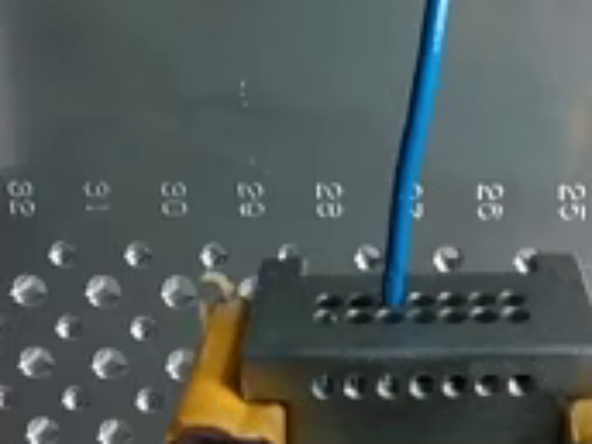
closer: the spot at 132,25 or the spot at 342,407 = spot at 342,407
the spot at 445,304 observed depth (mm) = 126
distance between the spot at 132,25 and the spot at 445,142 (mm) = 82
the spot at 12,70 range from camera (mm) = 267
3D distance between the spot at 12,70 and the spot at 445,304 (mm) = 173
